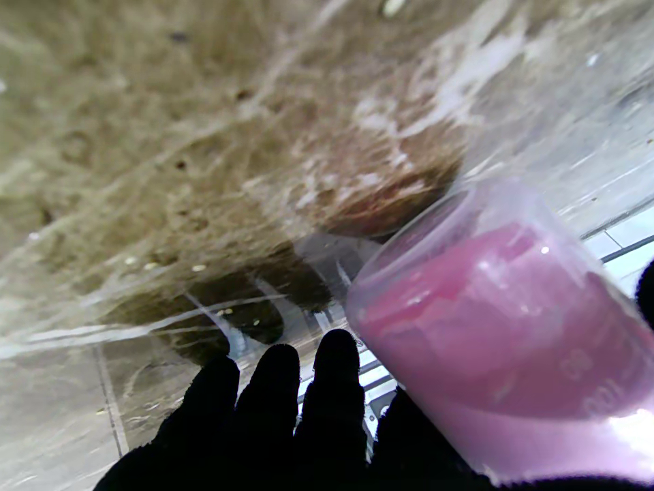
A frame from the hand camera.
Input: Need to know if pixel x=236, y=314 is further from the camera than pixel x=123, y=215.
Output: Yes
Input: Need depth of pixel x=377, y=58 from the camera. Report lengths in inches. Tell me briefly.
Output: Pixel x=377, y=58 sits about 2.4 inches away.
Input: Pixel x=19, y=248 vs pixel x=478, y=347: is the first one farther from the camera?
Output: No
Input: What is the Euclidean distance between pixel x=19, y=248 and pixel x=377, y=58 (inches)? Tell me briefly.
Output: The distance is about 2.7 inches.
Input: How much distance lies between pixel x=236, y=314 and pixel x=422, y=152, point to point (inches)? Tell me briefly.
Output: It comes to 3.2 inches.
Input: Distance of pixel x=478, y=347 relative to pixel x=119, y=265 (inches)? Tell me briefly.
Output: I get 3.2 inches.
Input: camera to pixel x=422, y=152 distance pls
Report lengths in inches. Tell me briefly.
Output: 3.7 inches or so.
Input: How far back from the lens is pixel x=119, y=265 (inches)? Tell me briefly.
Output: It's roughly 3.1 inches from the lens.
